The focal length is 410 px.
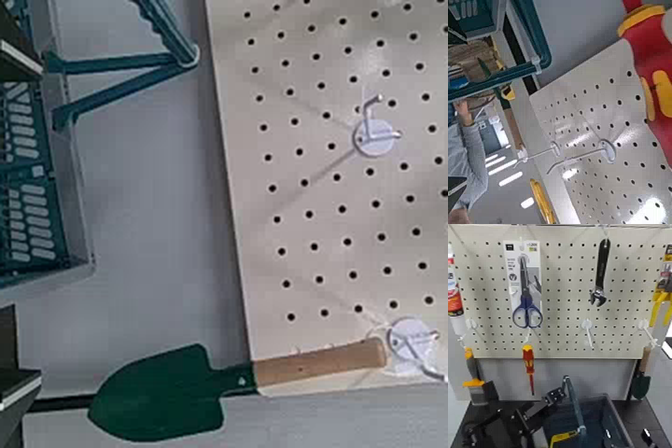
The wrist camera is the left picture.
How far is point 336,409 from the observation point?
1.186 ft

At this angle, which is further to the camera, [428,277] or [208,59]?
[208,59]

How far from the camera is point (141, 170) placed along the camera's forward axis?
428mm

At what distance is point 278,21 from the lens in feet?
1.26

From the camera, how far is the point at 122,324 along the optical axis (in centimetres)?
41.5

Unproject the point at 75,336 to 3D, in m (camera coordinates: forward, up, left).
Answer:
(0.424, -0.118, 0.154)

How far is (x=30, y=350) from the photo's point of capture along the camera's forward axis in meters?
0.43

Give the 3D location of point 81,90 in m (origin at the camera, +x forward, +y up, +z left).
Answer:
(0.454, 0.149, 0.158)

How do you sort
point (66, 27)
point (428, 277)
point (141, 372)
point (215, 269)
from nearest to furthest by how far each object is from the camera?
point (141, 372) < point (428, 277) < point (215, 269) < point (66, 27)

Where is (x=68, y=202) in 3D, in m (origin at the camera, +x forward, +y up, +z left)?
(0.328, 0.017, 0.125)

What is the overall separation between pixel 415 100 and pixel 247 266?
20.9 cm

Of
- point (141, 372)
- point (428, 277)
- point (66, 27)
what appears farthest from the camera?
point (66, 27)

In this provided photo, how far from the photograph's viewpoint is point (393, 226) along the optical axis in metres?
0.34

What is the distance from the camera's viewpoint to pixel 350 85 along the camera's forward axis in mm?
362

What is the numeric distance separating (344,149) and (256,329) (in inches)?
7.00

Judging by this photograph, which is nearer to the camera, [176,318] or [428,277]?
[428,277]

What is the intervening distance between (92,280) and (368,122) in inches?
12.34

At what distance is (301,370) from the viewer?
0.27 metres

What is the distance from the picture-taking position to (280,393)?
0.35 m

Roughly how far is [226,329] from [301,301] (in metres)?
0.09

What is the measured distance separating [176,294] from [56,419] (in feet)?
0.59

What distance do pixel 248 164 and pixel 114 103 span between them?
0.17 m

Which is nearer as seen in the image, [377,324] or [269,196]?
[377,324]
